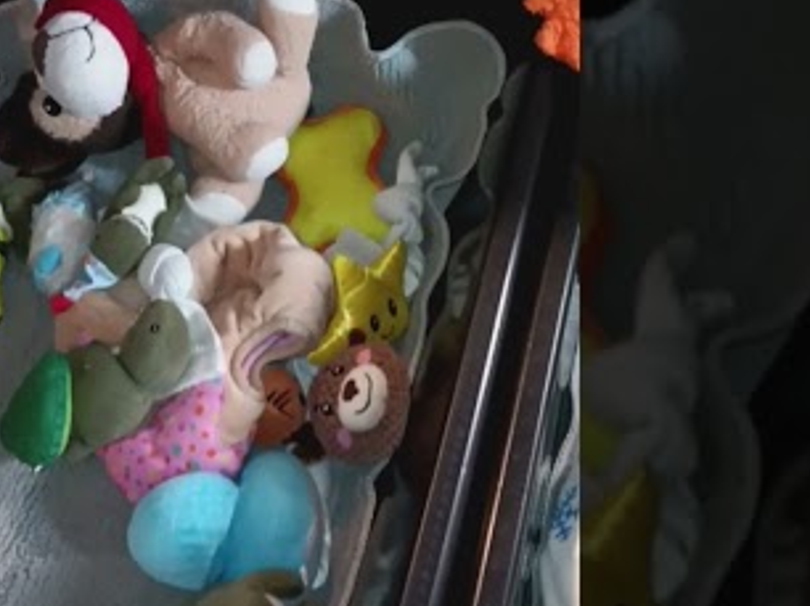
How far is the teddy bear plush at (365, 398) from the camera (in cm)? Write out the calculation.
Opposite edges: (362, 343), (363, 468)
Actual span ≈ 6.0 cm
Span in the image = √((363 − 362)² + (468 − 343)²) = 125 px
Focal length ≈ 1560 px
Depth = focal length × actual span / span in the image = 1560 × 6.0 / 125 = 74.9 cm
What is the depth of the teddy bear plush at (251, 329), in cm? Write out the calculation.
Opposite edges: (151, 251), (252, 441)
Actual span ≈ 11.4 cm
Span in the image = √((252 − 151)² + (441 − 251)²) = 215 px
Depth = focal length × actual span / span in the image = 1560 × 11.4 / 215 = 82.7 cm
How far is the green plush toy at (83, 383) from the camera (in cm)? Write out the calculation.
Opposite edges: (0, 437), (191, 341)
Actual span ≈ 10.5 cm
Span in the image = √((191 − 0)² + (437 − 341)²) = 214 px
Depth = focal length × actual span / span in the image = 1560 × 10.5 / 214 = 76.5 cm
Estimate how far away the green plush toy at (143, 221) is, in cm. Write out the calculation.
Opposite edges: (178, 166), (90, 275)
Actual span ≈ 7.6 cm
Span in the image = √((178 − 90)² + (275 − 166)²) = 140 px
Depth = focal length × actual span / span in the image = 1560 × 7.6 / 140 = 84.7 cm
